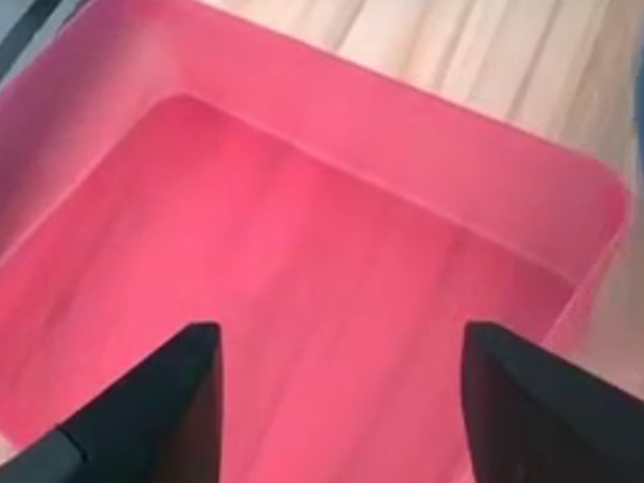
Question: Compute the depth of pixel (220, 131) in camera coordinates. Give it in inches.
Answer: 16.2in.

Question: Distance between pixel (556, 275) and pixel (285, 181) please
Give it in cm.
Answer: 12.7cm.

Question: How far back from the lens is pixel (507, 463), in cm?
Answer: 9.3cm.

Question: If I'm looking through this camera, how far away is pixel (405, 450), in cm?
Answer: 31.5cm.

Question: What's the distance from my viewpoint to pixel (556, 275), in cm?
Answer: 34.1cm.

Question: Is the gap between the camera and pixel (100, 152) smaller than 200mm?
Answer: No.

